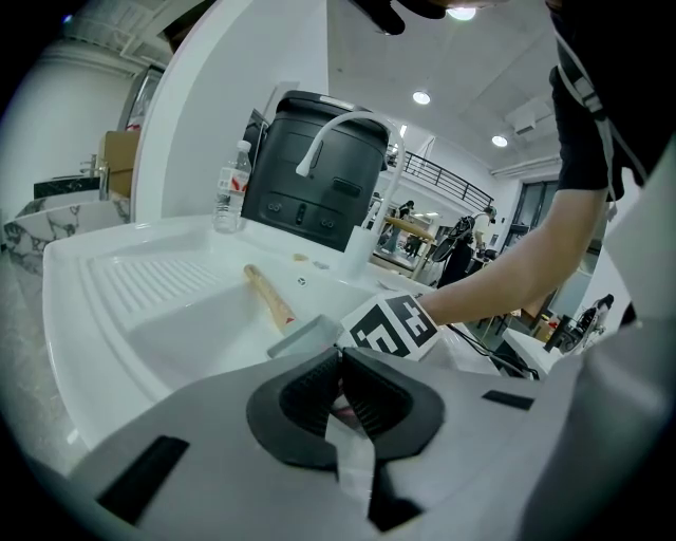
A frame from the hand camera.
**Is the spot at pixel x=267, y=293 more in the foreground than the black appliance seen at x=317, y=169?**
yes

